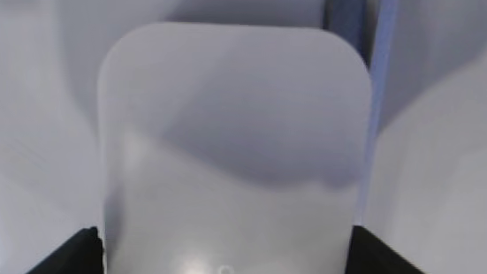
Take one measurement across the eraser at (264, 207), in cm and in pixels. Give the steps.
Real size ≈ 6.1 cm
Opposite edges: (107, 207), (355, 207)
Size in pixels = 355 - 107 = 248 px
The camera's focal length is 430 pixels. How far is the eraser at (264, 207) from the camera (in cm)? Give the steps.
Depth = focal length · real size / size in pixels = 430 · 6.1 / 248 = 10.6 cm
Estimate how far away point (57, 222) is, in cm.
15.3
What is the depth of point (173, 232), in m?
0.109
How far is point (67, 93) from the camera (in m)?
0.133
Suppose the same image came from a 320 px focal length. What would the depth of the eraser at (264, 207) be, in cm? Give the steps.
Depth = focal length · real size / size in pixels = 320 · 6.1 / 248 = 7.9 cm
